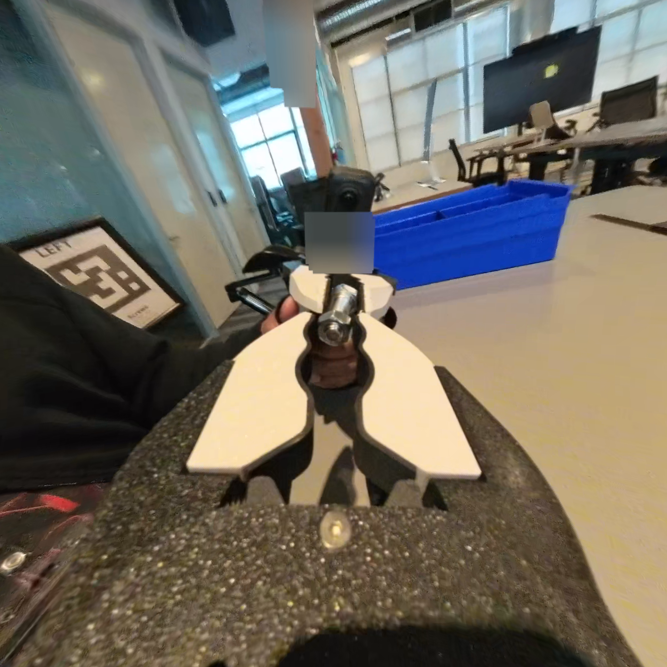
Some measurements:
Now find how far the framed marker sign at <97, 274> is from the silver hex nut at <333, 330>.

Approx. 83 cm.

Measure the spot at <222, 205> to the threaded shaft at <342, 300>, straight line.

Approx. 358 cm.

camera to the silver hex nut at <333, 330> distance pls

Approx. 14 cm.

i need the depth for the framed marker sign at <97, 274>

Approx. 70 cm.

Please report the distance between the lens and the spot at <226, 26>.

Approx. 319 cm.

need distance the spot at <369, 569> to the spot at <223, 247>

Approx. 355 cm.

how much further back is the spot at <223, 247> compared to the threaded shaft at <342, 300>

Approx. 305 cm.

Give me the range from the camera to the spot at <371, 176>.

Approx. 24 cm.

